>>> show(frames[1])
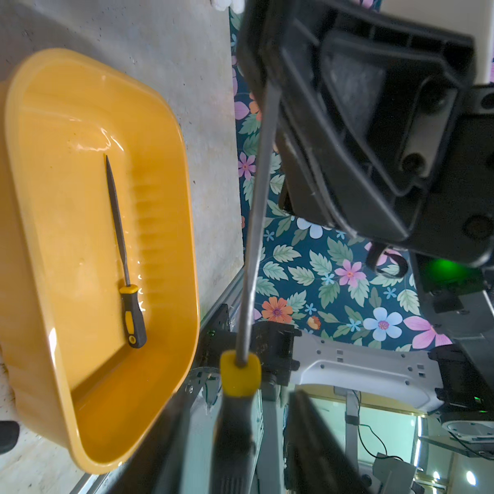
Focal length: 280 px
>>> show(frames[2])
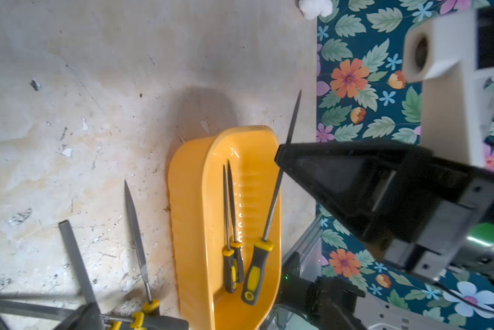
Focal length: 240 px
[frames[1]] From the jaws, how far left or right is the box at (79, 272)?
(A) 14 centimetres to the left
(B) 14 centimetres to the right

A

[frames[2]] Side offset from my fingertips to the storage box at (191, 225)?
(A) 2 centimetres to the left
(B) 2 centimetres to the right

A

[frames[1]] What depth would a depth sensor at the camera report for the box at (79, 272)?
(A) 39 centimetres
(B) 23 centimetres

B

